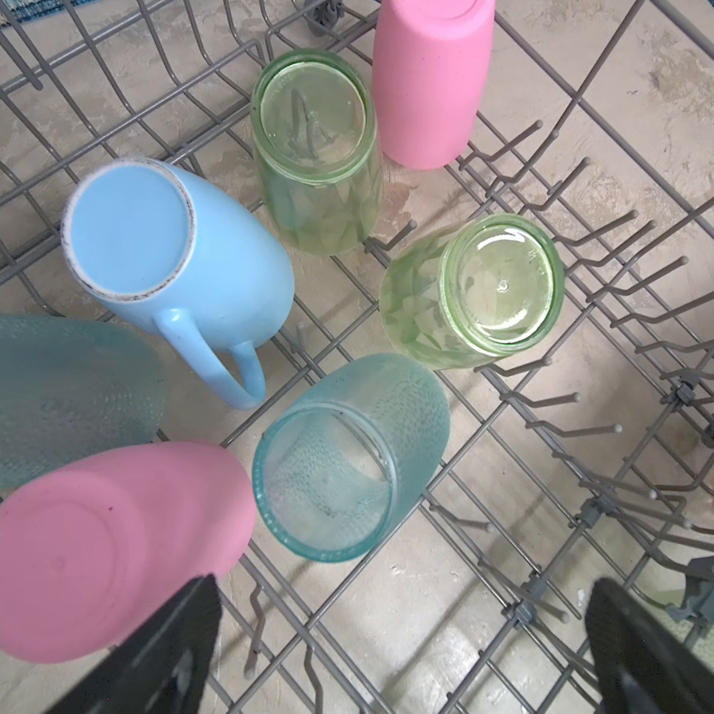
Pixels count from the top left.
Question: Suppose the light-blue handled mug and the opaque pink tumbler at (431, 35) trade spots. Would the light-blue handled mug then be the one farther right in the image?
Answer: yes

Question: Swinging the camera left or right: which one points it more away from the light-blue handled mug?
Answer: right

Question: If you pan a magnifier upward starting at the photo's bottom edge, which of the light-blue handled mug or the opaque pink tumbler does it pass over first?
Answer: the light-blue handled mug

